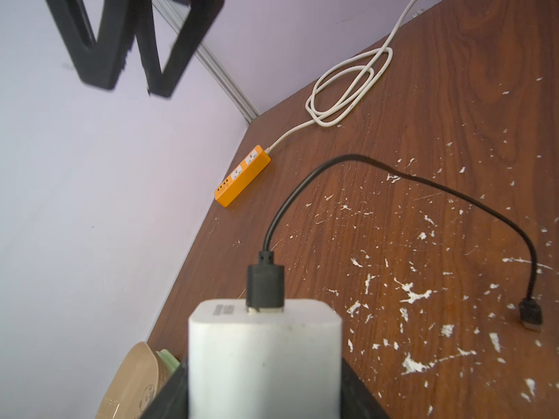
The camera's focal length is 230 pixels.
What's the depth of the surface at [176, 16] in this frame, in centimeters? Number only.
62.9
Please compute the straight-line distance between the surface at [267, 152] and the surface at [176, 16]. Answer in centimeters. Number only.
42.3
what depth is the surface at [418, 358] at
Answer in centimeters. Number only.
19.7
